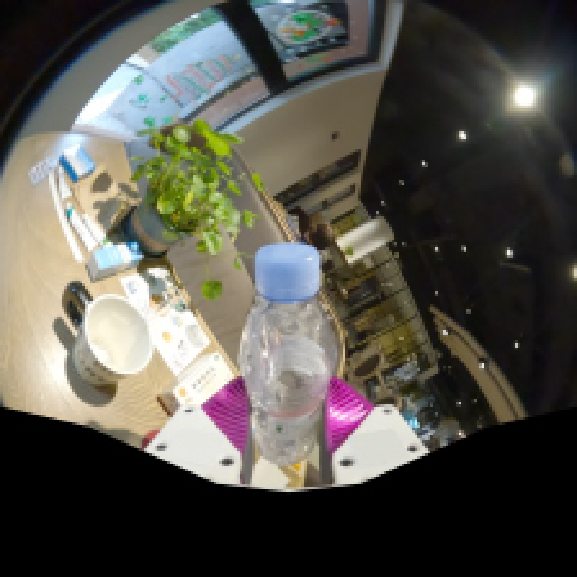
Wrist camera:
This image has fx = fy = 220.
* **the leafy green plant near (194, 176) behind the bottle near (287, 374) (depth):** 0.25 m
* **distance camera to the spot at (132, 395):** 0.25 m
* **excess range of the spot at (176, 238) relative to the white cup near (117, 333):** 0.18 m
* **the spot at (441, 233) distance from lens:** 3.33 m
